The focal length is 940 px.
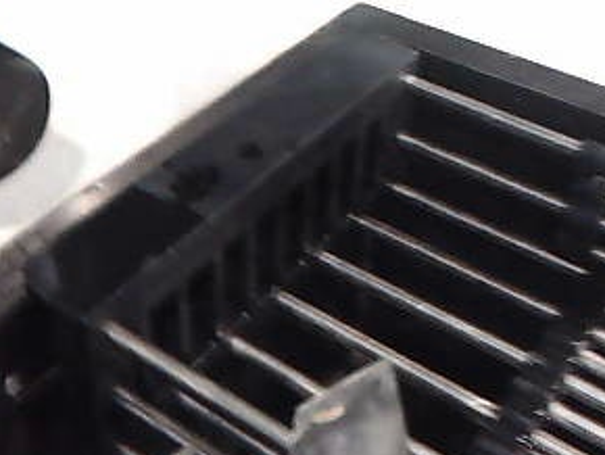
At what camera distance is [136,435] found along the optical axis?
0.34 metres

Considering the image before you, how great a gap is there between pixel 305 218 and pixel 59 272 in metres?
0.12

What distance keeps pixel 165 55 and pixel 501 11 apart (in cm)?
17.4

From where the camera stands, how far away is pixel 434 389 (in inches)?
14.68

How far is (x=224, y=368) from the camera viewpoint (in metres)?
0.38

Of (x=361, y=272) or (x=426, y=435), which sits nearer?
(x=426, y=435)

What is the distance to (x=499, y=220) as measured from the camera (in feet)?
1.42

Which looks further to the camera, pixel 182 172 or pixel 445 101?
pixel 445 101

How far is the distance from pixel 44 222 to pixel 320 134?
0.11m

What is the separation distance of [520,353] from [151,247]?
0.16 m

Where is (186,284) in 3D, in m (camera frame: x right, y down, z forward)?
(-0.041, 0.020, 0.340)

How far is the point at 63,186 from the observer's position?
35.7cm

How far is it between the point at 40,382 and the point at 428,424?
146 mm

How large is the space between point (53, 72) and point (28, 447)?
0.538ft

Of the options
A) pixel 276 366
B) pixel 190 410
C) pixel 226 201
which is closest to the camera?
pixel 190 410

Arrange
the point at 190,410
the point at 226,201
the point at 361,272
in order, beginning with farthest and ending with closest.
the point at 361,272 > the point at 226,201 > the point at 190,410

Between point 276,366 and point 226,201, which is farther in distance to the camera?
point 276,366

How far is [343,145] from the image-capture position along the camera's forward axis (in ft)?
1.32

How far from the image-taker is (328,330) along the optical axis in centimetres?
39.3

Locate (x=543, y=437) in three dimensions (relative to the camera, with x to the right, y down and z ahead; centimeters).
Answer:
(8.9, 7.7, 35.8)

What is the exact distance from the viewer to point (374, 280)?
0.41m

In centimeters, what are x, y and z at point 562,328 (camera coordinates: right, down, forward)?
(10.7, 4.2, 39.5)

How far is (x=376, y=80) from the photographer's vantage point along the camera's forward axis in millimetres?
408
